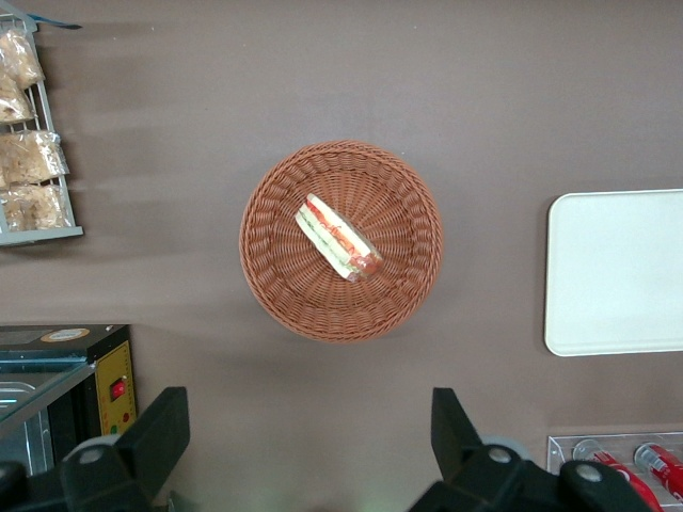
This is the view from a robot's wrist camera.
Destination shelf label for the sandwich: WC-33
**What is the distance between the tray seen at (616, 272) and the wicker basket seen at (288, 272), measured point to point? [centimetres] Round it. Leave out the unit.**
50

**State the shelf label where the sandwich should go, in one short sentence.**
The sandwich should go to the shelf labelled WC-33.

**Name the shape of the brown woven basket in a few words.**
round

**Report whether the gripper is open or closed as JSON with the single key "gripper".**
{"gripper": "open"}

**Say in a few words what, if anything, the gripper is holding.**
nothing

